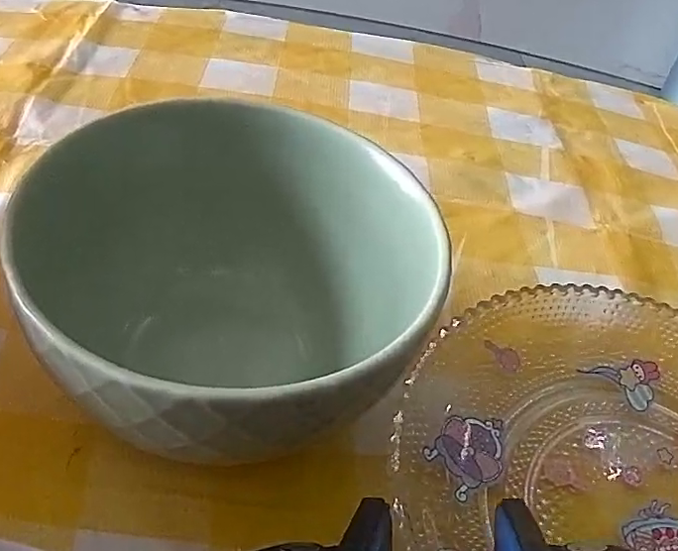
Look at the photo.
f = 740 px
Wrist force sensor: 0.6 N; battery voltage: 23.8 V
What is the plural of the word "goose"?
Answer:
Geese
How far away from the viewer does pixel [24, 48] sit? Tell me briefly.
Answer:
0.285 meters from the camera.
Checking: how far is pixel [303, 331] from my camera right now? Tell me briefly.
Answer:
Maybe 0.184 meters.
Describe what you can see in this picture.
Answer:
A pale green bowl and a clear decorated plate sit on a yellow and white checked tablecloth, with dark gripper tips at the bottom edge.
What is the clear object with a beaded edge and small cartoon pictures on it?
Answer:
It is a see-through plate.
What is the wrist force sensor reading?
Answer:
0.6 N
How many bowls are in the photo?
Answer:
There is one bowl.
